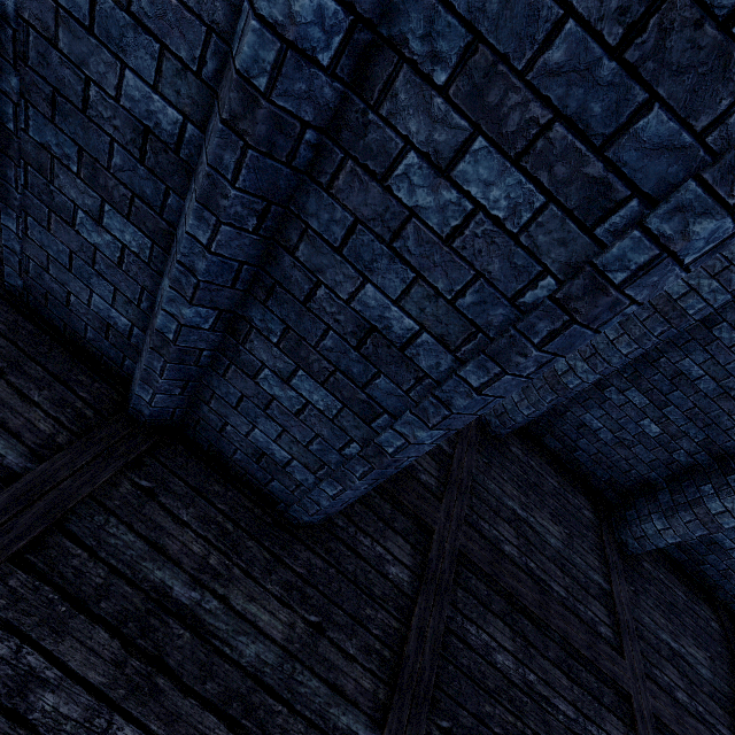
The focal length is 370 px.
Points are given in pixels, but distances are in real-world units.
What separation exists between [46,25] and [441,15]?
1.91 metres

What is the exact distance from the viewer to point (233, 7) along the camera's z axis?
1439 mm

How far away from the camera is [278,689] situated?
2.45m

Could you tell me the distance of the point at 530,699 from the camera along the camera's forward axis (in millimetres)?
3447

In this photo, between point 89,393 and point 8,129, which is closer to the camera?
point 8,129

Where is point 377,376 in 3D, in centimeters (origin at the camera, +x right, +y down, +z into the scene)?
(6, 5, 207)

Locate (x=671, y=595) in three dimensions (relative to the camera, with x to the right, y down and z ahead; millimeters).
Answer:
(4959, 3722, 6000)

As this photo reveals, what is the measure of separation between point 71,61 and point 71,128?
0.32 metres

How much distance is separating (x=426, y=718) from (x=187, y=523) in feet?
7.75

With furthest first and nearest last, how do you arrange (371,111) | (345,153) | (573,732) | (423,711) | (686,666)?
(686,666), (573,732), (423,711), (345,153), (371,111)

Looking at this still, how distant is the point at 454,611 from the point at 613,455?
4.28 m

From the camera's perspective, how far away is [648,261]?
135 cm

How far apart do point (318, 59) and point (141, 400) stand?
249 cm

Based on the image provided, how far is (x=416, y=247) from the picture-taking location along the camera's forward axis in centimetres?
164

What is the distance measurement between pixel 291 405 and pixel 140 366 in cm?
115

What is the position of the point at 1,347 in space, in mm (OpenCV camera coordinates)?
(-2704, -149, 2717)

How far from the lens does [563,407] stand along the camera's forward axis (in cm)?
605

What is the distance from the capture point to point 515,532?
474cm

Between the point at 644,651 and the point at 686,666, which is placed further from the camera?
the point at 686,666

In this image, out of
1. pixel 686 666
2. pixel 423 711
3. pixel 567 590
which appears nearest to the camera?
pixel 423 711

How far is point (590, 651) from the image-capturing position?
4.20 meters

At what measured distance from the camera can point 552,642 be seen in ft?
13.2
